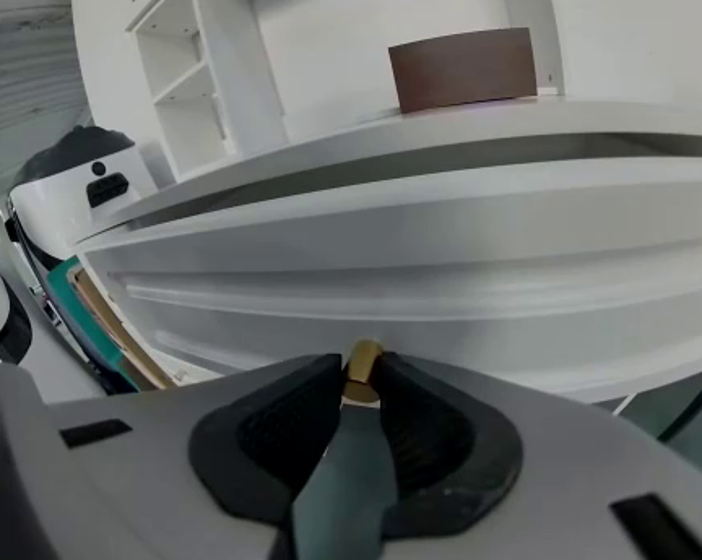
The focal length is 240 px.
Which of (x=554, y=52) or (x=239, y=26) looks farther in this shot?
(x=239, y=26)

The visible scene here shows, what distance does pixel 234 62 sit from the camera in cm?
41.8

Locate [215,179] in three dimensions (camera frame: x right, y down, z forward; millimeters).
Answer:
(-85, -59, 133)

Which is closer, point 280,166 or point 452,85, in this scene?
point 280,166

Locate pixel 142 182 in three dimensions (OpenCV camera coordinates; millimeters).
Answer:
(-789, -326, 714)

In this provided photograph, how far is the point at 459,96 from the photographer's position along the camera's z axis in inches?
9.64

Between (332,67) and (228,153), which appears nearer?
(332,67)

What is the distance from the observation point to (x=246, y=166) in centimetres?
12.2

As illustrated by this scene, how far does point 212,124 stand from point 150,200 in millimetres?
722

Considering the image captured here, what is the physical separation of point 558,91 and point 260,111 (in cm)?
67.9

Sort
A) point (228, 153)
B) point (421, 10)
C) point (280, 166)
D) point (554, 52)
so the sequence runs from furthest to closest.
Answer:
point (228, 153) → point (421, 10) → point (554, 52) → point (280, 166)

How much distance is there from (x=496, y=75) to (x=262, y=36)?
0.685 m

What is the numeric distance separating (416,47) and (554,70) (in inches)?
11.38

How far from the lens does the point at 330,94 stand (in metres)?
0.557

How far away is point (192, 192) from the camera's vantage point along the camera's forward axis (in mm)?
144

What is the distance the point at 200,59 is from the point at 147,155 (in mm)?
564

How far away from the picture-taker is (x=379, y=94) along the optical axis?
52.8cm

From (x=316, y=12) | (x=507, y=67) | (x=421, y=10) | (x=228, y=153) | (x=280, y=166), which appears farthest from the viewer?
(x=228, y=153)

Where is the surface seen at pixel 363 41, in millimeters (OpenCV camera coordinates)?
(24, -602, 443)

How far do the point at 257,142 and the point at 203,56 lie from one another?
1.510ft

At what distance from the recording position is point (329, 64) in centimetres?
50.1

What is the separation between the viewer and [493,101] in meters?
0.236

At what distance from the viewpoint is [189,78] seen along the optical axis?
41.0 cm
